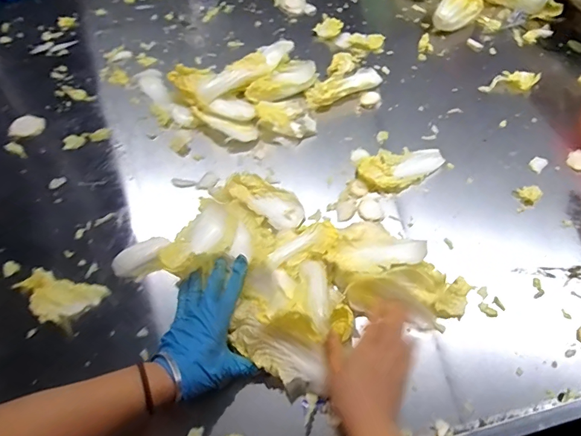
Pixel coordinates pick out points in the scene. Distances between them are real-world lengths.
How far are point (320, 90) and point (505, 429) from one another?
0.555m

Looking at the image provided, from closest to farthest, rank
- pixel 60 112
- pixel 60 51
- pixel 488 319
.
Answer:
pixel 488 319
pixel 60 112
pixel 60 51

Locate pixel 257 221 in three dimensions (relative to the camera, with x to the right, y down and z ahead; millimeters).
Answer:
(-45, 5, 571)

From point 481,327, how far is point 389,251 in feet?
0.490

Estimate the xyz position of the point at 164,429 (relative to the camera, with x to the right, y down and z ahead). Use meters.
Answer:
(-0.142, 0.240, 0.477)

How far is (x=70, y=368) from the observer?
0.514 metres

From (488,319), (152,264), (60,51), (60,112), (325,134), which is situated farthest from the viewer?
(60,51)

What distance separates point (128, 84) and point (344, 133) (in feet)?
1.298

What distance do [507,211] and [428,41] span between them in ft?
1.221

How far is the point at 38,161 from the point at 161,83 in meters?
0.235

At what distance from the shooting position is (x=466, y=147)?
0.634 metres

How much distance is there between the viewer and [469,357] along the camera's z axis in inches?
19.13

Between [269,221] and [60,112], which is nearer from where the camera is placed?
[269,221]

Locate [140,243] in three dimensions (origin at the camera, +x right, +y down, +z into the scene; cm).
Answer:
(-20.5, 3.4, 57.8)

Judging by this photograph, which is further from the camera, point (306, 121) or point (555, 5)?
point (555, 5)

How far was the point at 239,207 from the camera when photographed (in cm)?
58.0

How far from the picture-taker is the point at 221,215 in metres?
0.577

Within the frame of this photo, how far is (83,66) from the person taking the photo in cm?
78.4

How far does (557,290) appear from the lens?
1.685 ft

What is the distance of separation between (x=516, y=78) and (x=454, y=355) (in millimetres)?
496

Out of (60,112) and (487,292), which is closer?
(487,292)

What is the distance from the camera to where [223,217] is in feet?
1.886

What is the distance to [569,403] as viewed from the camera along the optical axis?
0.439 metres
